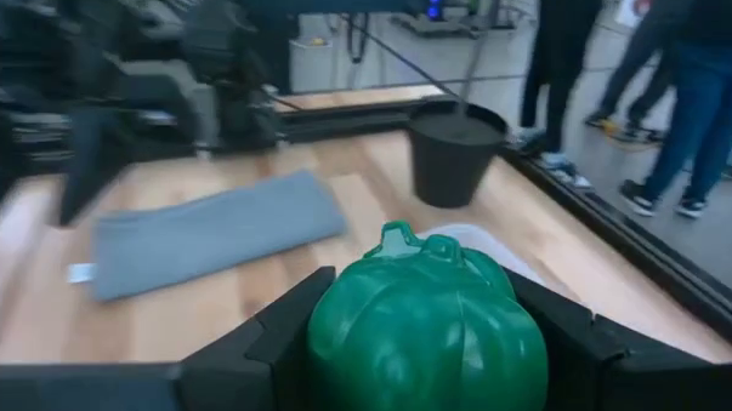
Estimate how far from the lens the point at (x=597, y=161) is.
Answer: 249.1 cm
how far between the point at (x=376, y=161) and the point at (x=703, y=100)
Answer: 193.8 cm
Range to the point at (x=594, y=243)?
Answer: 44.9 cm
For my depth test, please say which of the point at (x=376, y=161) and the point at (x=610, y=132) is the farther object.
Answer: The point at (x=610, y=132)
What's the depth to the point at (x=542, y=175)?
Answer: 53.7 cm
